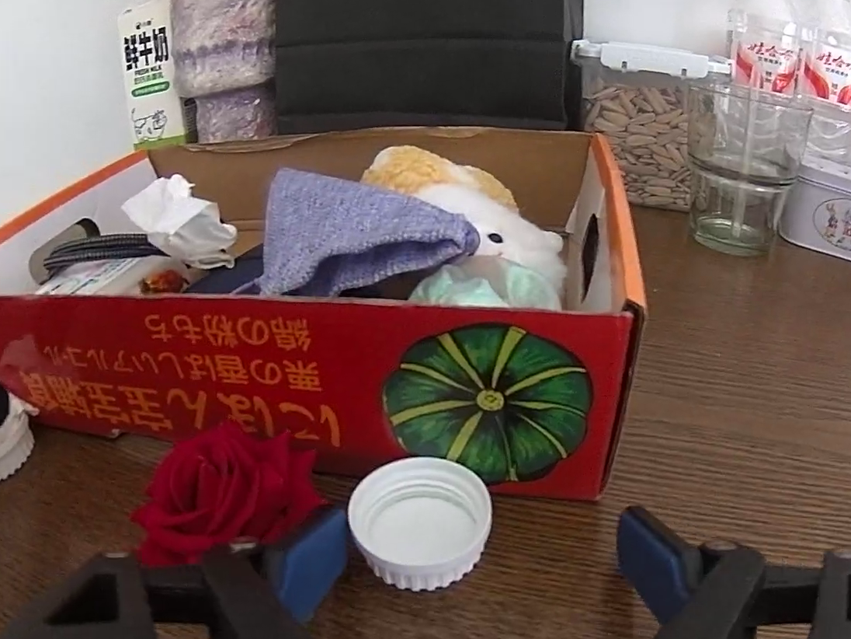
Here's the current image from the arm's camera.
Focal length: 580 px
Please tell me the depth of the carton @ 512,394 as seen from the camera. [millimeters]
159
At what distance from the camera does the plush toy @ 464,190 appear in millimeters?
249
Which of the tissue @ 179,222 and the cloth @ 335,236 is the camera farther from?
tissue
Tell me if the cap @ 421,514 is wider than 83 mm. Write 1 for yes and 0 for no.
0
